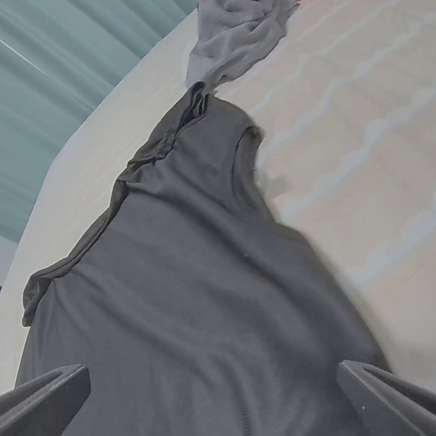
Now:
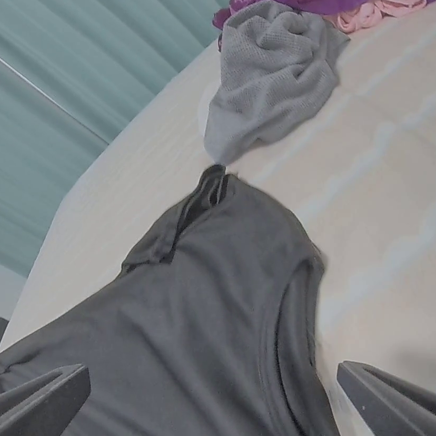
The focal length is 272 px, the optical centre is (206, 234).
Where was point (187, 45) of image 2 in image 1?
[171, 13]
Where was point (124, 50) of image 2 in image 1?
[111, 18]
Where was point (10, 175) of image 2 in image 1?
[0, 142]
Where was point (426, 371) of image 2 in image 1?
[316, 170]
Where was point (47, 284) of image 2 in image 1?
[49, 224]
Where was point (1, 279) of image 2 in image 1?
out of view
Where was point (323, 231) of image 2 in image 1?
[261, 119]
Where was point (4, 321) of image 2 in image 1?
out of view
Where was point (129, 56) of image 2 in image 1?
[116, 23]
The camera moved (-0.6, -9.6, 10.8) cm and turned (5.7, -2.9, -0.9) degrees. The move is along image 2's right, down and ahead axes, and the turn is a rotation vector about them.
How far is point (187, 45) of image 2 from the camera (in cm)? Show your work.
Match in image 1: (171, 13)
Lens distortion: too large to triangulate
Depth ≈ 124.4 cm
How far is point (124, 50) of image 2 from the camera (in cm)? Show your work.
Match in image 1: (111, 18)
Lens distortion: too large to triangulate
Depth ≈ 122.1 cm
